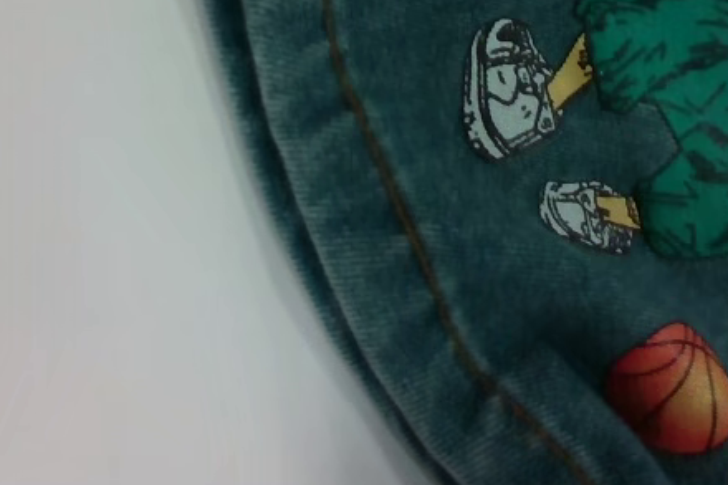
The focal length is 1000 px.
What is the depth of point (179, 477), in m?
0.156
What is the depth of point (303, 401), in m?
0.167
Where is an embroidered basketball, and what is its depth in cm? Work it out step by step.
Pixel: (674, 386)
Endpoints: (639, 346), (713, 449)
Size in the image = √((713 - 639)² + (449 - 346)²) = 127 px
True size ≈ 2.4 cm
Distance from the camera = focal length × true size / size in the image = 1000 × 2.4 / 127 = 18.9 cm
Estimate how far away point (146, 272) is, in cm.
15.7
